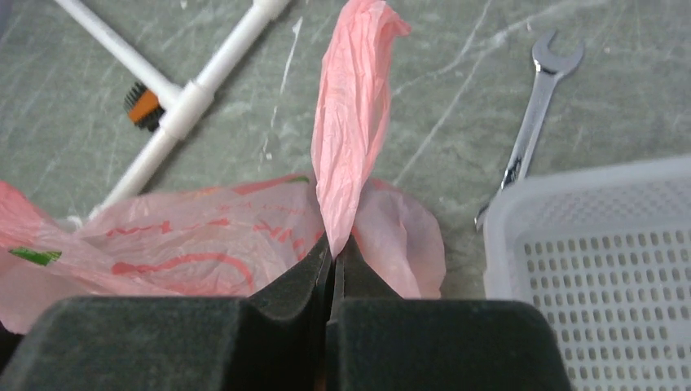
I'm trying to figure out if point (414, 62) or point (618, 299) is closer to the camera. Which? point (618, 299)
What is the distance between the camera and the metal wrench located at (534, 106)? roughly 350 millimeters
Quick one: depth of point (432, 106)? roughly 378 millimeters
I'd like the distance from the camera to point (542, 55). roughly 352 millimeters
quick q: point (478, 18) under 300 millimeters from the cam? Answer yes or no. no
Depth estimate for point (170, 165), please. roughly 446 millimeters
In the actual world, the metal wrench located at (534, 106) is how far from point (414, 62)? roughly 133 millimeters
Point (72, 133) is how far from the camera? roughly 492 millimeters
